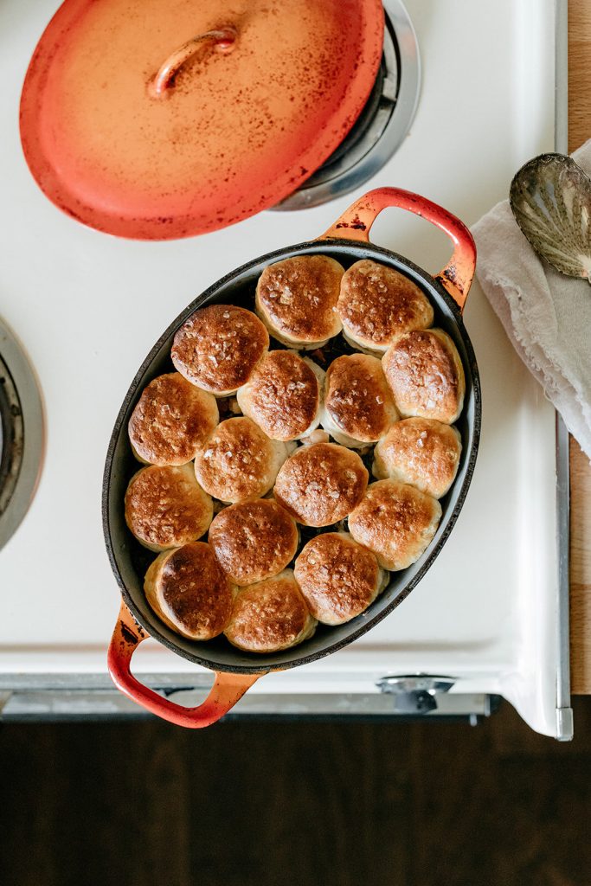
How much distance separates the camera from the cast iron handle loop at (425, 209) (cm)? 74.1 centimeters
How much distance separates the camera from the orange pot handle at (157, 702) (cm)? 72.9 centimeters
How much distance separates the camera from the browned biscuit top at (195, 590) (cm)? 74.0 centimeters
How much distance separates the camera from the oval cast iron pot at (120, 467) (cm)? 76.1 centimeters
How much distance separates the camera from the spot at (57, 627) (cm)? 82.7 centimeters
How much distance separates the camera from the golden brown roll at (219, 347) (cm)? 75.1 centimeters
